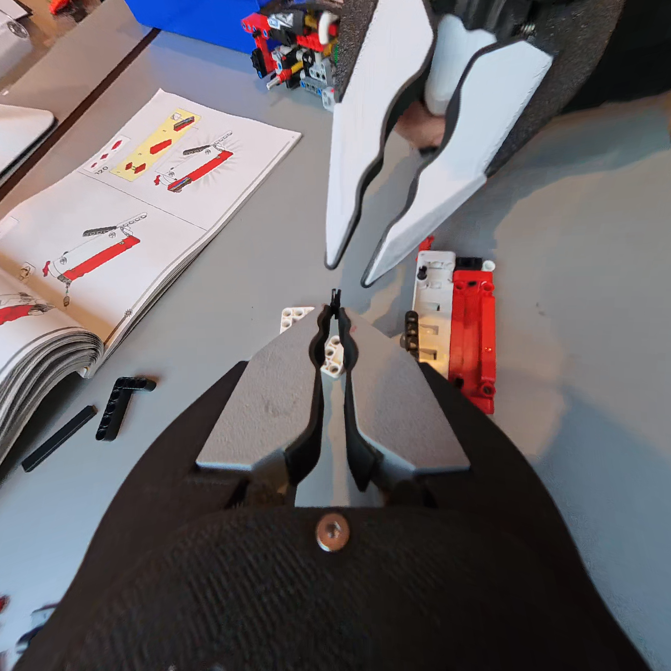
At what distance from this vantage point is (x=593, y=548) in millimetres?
128

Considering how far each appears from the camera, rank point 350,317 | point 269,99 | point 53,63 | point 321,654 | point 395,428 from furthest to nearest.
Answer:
point 53,63 → point 269,99 → point 350,317 → point 395,428 → point 321,654

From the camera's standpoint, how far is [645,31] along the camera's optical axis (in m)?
0.18

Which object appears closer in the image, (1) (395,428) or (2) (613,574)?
(1) (395,428)

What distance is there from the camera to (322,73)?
0.890ft

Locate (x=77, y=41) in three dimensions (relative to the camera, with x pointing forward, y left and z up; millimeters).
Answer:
(417, 382, 436)

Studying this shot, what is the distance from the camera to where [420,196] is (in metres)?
0.12

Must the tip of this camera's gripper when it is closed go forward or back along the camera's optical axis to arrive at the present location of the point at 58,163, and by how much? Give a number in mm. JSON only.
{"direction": "forward", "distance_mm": 149}

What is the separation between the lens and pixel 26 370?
0.16 metres

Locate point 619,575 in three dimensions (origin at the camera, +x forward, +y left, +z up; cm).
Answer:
(12.4, -12.5, -10.5)

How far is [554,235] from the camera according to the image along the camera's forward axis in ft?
0.64

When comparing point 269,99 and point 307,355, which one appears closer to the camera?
point 307,355

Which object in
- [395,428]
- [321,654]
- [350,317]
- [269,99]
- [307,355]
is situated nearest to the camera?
[321,654]

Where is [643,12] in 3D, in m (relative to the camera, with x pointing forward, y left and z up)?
(0.175, -0.192, 0.201)

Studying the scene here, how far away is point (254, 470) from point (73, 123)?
48.0 cm

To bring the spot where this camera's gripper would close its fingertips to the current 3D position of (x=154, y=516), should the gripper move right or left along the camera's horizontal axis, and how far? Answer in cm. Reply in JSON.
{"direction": "left", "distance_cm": 3.5}

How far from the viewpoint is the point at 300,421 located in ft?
0.24

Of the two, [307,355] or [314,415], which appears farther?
[307,355]

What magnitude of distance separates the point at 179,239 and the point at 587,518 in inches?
12.31

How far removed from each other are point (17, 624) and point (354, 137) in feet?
0.94

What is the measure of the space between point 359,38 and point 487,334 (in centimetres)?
14.8

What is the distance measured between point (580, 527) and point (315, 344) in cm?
15.2

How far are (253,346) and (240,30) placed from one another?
37.9cm

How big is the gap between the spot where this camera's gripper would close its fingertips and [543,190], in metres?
0.19

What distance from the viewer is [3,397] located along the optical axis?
0.513 ft

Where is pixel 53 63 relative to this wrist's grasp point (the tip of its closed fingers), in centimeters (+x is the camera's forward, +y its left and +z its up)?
(24.6, 39.8, 37.0)

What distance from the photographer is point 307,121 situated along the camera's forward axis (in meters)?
0.28
